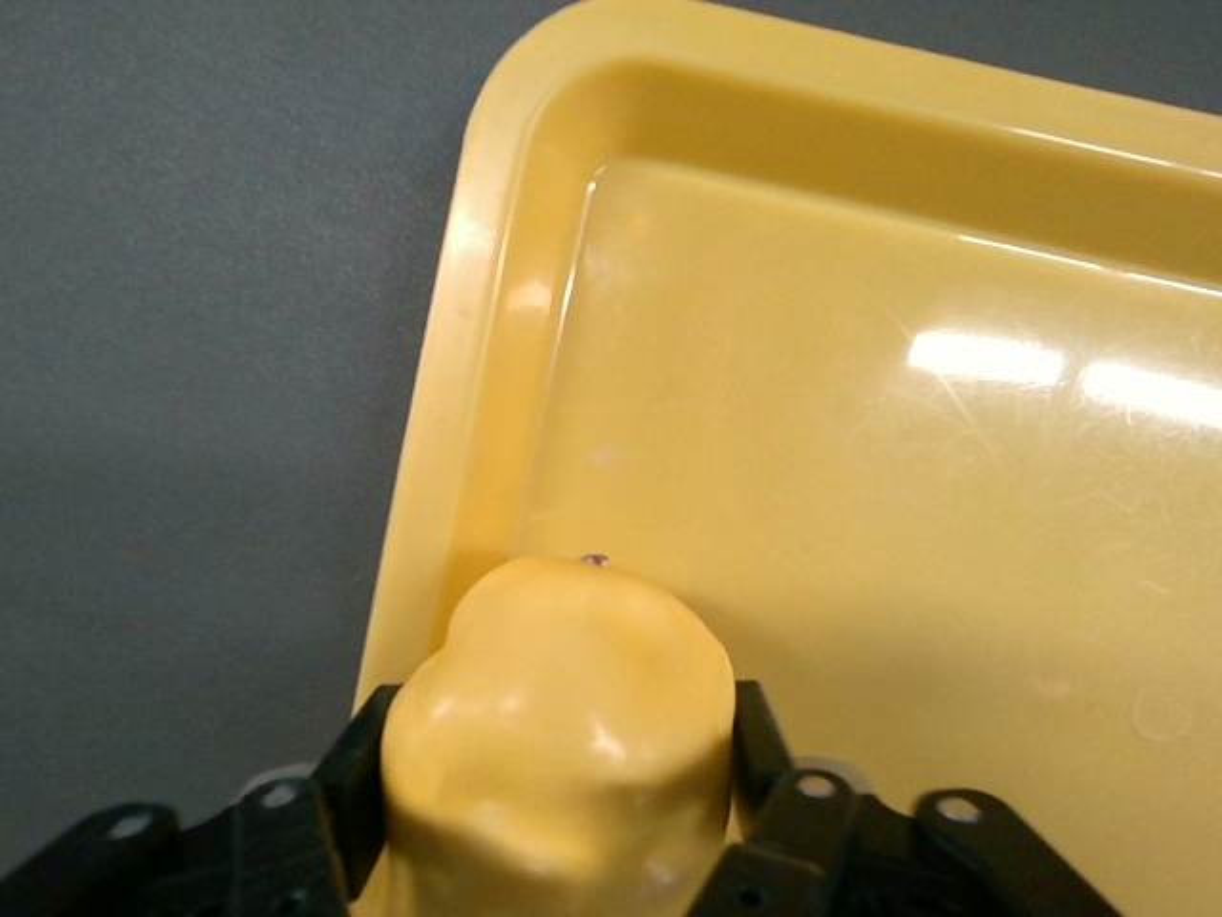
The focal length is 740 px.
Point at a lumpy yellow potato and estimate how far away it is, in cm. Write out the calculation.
Location: (564, 734)
Opposite edges: (385, 733), (730, 749)
Size in pixels = √((730 - 385)² + (749 - 733)²) = 345 px
Real size ≈ 6.3 cm
Distance from the camera = focal length × real size / size in pixels = 740 × 6.3 / 345 = 13.5 cm
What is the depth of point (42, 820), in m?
0.191
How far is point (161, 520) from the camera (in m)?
0.187
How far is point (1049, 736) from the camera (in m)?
0.187
